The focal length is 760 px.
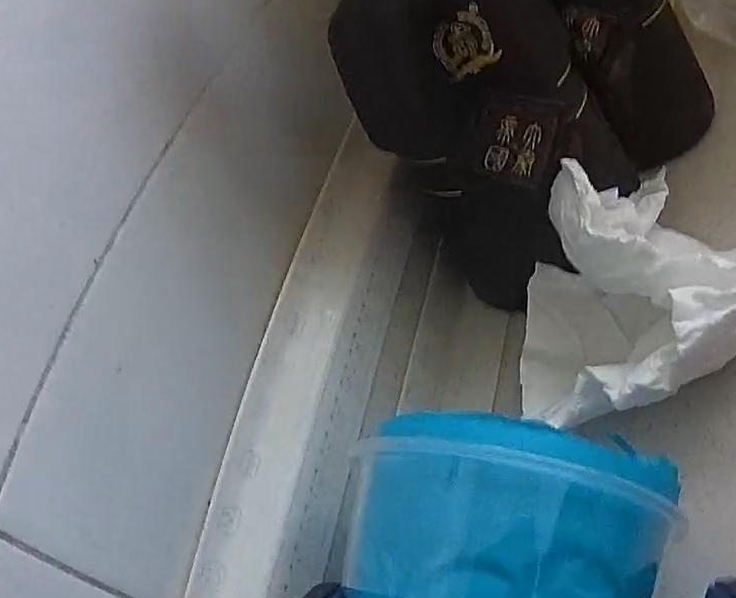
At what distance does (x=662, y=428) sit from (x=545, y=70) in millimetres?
95

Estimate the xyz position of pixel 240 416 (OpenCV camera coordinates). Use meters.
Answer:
(-0.030, 0.026, 0.167)

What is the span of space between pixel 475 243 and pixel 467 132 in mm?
38

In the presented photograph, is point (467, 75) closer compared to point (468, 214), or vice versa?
point (467, 75)

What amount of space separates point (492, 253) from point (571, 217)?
0.117 feet

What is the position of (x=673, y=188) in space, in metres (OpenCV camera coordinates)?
(0.095, -0.038, 0.220)

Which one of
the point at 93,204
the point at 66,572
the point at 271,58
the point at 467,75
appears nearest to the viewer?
the point at 66,572

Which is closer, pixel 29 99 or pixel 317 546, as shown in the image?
pixel 29 99

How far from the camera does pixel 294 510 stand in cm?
16.0

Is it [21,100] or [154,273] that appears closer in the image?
[21,100]

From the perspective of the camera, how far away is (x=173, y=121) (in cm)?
16.7

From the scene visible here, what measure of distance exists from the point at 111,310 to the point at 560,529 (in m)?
0.097

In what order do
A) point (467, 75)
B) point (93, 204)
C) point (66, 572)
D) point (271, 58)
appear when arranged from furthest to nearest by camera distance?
1. point (271, 58)
2. point (467, 75)
3. point (93, 204)
4. point (66, 572)

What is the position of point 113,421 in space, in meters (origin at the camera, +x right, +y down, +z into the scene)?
(-0.052, 0.022, 0.141)

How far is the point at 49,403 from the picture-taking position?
130mm

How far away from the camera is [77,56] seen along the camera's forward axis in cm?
14.5

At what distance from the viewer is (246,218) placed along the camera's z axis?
0.595ft

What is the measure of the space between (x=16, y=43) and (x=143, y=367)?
0.240 ft

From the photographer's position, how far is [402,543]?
0.115 metres

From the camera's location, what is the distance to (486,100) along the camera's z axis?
0.173 meters

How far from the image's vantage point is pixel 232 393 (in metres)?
0.168

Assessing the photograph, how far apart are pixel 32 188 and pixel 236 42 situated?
2.97 inches

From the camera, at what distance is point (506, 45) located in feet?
0.549
